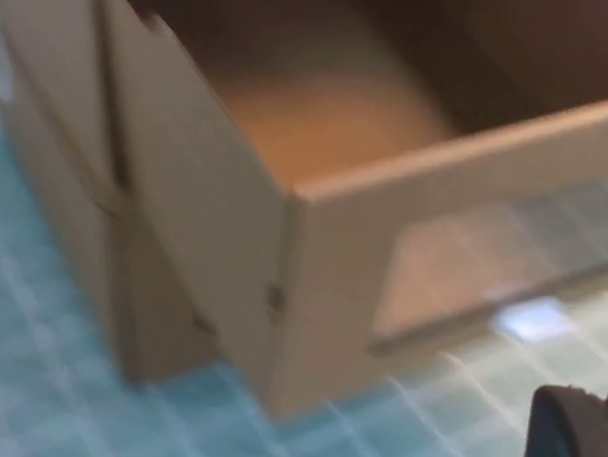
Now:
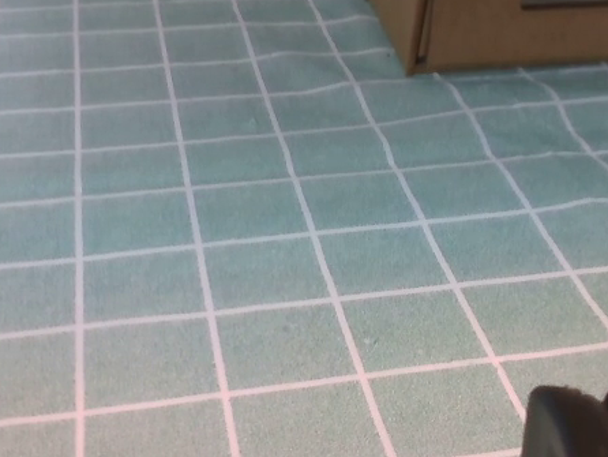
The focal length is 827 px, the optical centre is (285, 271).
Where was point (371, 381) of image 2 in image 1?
out of view
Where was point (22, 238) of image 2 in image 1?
out of view
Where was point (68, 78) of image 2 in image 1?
out of view
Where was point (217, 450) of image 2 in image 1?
out of view
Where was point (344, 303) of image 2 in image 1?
out of view
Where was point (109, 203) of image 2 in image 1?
out of view
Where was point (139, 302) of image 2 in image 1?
out of view
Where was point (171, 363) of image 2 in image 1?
out of view
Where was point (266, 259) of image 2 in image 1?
out of view
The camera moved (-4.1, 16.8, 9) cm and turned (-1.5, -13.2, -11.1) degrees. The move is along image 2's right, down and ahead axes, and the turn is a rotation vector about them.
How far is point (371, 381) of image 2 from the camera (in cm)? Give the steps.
In image 1: out of view, so can't triangulate
Depth by eye ~ 26.8 cm
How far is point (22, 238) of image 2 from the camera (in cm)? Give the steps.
In image 1: out of view, so can't triangulate
Depth by eye ~ 31.9 cm
